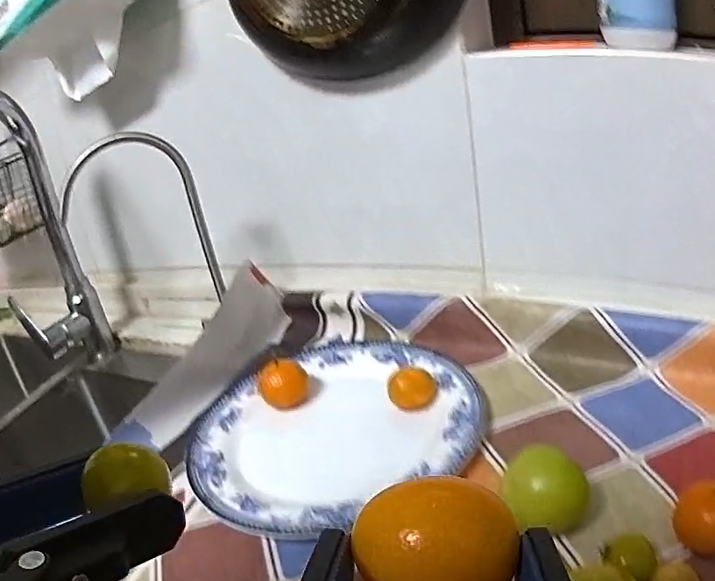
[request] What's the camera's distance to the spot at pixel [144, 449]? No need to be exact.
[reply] 6 inches
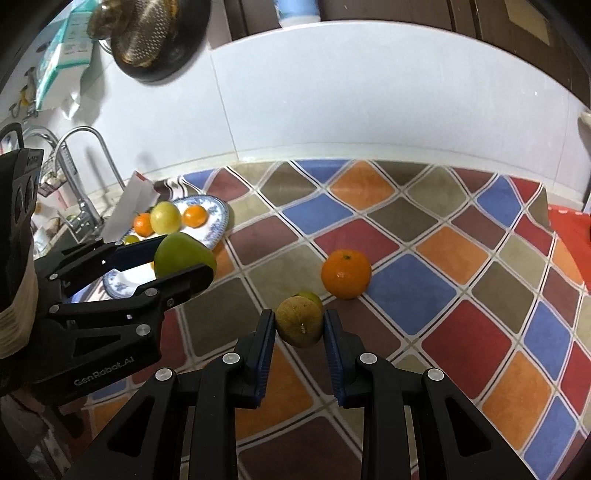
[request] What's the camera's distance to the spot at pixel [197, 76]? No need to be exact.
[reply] 10 inches
